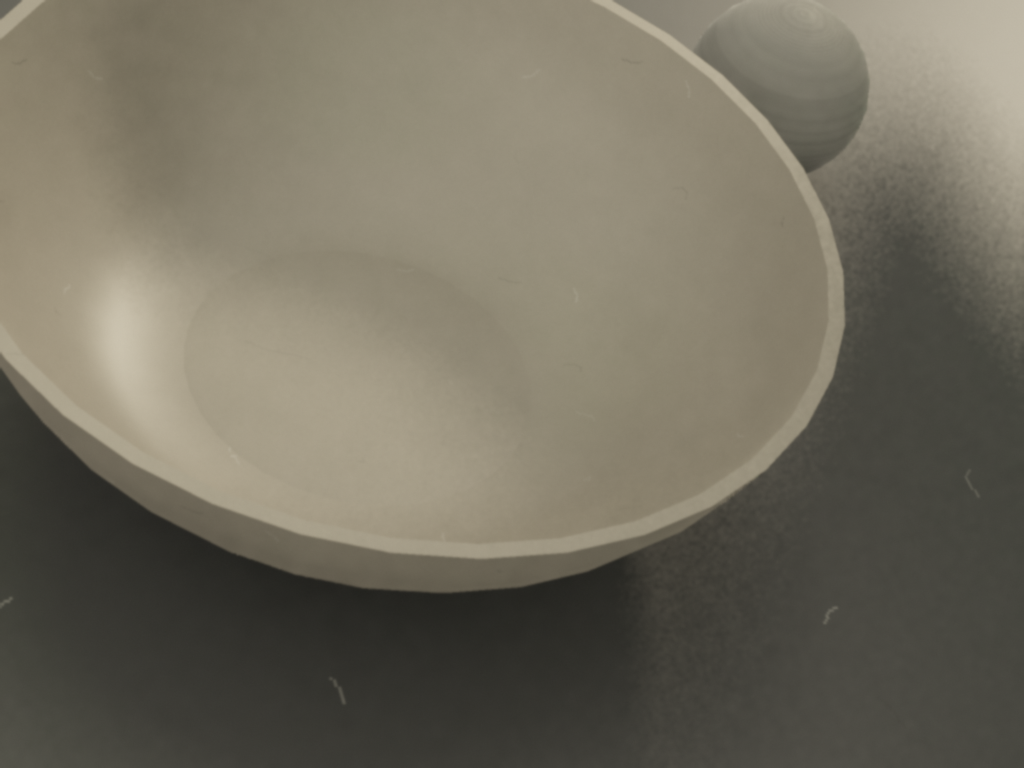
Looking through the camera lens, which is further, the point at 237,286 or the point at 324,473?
the point at 237,286

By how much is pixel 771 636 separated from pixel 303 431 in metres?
0.094

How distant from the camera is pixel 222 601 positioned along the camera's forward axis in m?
0.433

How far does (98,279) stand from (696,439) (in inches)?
4.57

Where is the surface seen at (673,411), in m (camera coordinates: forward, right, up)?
(0.468, 0.030, -0.005)

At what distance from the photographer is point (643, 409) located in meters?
0.473

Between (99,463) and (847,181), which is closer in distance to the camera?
(99,463)

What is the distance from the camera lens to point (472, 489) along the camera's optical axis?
0.459 m

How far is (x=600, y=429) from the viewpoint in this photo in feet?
1.553

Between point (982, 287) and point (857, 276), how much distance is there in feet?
0.095

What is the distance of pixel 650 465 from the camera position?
0.457 metres

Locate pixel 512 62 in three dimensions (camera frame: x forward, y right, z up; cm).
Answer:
(50.7, 0.0, 6.6)

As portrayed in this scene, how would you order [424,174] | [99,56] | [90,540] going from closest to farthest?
[90,540], [99,56], [424,174]

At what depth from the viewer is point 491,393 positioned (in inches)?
18.81

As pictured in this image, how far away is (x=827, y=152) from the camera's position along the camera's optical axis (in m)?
0.531

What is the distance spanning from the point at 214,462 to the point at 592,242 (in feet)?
0.316

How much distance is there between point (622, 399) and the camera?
477 mm
